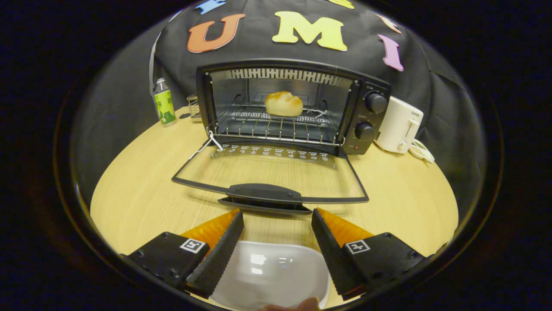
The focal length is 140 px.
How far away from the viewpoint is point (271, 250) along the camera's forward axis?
12.0 cm

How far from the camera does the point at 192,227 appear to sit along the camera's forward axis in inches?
5.29

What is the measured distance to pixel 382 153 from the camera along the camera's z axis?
0.961 ft

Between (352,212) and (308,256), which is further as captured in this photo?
(352,212)

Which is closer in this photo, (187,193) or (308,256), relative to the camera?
(308,256)

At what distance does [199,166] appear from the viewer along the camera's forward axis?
22.8cm

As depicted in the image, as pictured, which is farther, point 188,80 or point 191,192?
point 188,80

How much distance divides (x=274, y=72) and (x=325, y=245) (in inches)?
10.28

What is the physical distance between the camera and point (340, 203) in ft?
0.436

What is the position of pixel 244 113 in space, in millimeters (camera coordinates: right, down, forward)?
(-91, -129, 328)

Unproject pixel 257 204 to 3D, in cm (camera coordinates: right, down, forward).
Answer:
(-2.4, 5.9, 14.2)

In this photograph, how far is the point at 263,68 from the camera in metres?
0.168

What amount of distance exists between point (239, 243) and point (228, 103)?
0.308 m

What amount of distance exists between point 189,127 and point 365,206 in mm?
486

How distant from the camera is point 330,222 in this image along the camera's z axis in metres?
0.109

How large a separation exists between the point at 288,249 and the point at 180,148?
1.038 feet

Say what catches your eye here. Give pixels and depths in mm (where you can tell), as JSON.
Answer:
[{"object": "wire rack", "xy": [272, 125]}, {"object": "white toaster", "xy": [399, 125]}, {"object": "golden bread roll", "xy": [283, 104], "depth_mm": 236}, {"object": "round wooden table", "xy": [138, 190]}, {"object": "green-labelled bottle", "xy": [164, 102]}, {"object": "small wire stand", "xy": [194, 106]}]

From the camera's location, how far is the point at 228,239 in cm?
9.0
